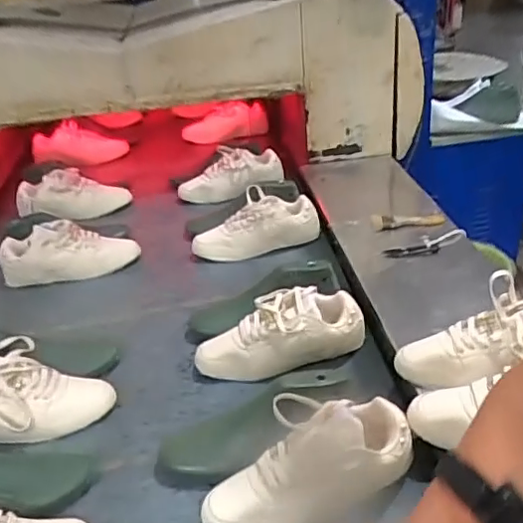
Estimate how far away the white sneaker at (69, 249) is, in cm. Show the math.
Edges: (0, 261), (139, 245)
Physical size across the line of sight ≈ 27.8 cm
Apparent size = √((139 - 0)² + (261 - 245)²) = 140 px
Focal length ≈ 560 px
Distance = focal length · physical size / apparent size = 560 · 27.8 / 140 = 111.2 cm
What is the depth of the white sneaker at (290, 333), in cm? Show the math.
Edges: (194, 360), (360, 308)
Physical size across the line of sight ≈ 26.6 cm
Apparent size = √((360 - 194)² + (360 - 308)²) = 174 px
Distance = focal length · physical size / apparent size = 560 · 26.6 / 174 = 85.6 cm
